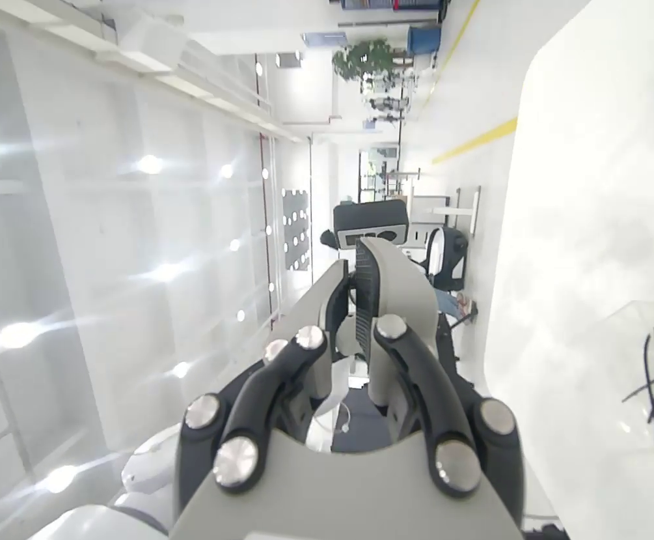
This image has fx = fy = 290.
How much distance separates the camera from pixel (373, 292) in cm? about 10 cm
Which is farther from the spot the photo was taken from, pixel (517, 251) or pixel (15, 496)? pixel (15, 496)
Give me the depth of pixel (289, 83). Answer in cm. about 633 cm
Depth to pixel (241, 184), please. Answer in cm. about 606 cm
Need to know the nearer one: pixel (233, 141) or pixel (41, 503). pixel (41, 503)
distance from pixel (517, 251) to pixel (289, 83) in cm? about 729 cm
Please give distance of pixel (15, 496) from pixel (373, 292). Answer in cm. about 507 cm
